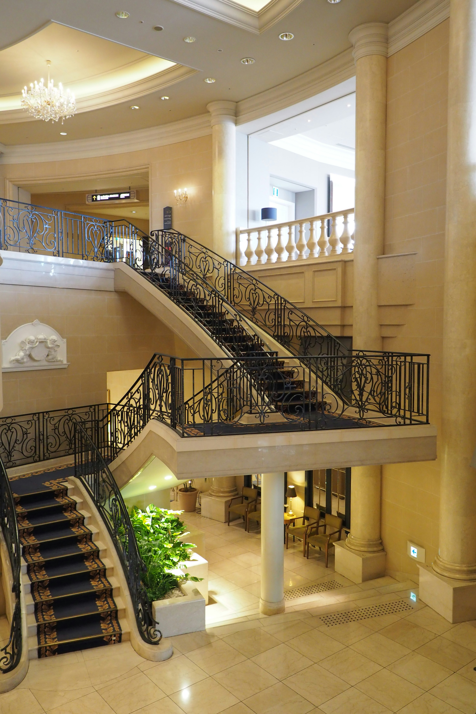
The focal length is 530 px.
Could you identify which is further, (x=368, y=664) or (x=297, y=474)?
(x=297, y=474)

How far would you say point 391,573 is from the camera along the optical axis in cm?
838

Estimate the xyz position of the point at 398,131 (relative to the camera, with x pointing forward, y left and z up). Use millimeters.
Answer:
(8062, -2449, 3441)

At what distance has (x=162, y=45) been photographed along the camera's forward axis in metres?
8.88

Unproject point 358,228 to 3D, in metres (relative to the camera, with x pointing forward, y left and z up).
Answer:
(8.35, -1.90, 2.03)

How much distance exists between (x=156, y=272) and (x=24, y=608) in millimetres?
6339

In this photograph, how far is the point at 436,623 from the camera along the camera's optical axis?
658 centimetres

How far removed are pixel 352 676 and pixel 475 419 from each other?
328cm

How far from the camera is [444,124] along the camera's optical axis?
727 cm

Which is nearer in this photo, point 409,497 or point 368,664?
point 368,664

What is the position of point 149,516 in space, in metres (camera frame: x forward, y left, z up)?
(8.16, 1.37, -2.47)

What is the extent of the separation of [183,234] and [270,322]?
3.21 metres

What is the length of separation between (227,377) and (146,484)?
354cm

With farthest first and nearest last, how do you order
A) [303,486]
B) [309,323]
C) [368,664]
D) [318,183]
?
[318,183]
[303,486]
[309,323]
[368,664]

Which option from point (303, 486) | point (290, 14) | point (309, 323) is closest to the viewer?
point (290, 14)

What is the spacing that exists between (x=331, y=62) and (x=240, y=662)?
30.7 feet

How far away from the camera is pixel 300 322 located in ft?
30.3

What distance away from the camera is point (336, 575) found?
29.3 feet

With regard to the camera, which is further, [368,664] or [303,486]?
[303,486]

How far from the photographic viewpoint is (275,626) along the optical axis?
260 inches

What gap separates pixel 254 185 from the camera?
469 inches

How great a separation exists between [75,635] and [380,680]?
348cm

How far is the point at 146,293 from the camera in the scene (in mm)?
10148
